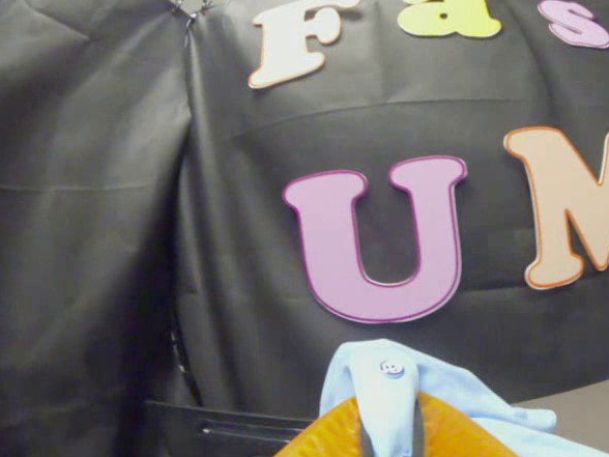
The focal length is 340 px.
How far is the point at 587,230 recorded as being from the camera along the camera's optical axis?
41.8 centimetres

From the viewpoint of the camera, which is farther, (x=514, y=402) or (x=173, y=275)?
(x=173, y=275)

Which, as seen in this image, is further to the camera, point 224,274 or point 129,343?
point 224,274

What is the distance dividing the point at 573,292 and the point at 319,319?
0.45 m

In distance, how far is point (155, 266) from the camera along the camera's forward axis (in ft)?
1.97

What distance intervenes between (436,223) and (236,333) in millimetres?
434

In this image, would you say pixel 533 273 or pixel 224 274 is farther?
pixel 224 274

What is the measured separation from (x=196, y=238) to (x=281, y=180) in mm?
207

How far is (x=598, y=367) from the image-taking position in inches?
15.41

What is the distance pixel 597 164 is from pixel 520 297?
317 mm

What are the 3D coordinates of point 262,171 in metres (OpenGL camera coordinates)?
(-0.084, 0.124, -0.644)

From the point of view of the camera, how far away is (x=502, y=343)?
1.520 feet

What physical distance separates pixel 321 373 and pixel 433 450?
1.743ft

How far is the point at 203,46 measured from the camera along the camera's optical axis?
2.493 ft

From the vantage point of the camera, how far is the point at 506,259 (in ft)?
1.55

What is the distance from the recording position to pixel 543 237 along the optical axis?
447 millimetres

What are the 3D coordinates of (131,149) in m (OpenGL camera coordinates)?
(-0.349, 0.175, -0.586)

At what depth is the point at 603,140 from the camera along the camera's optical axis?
422mm

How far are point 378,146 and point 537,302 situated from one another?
1.351 ft

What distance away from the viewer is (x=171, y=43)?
2.340 ft

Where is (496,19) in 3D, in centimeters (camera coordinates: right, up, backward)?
(37.1, 55.3, -52.5)
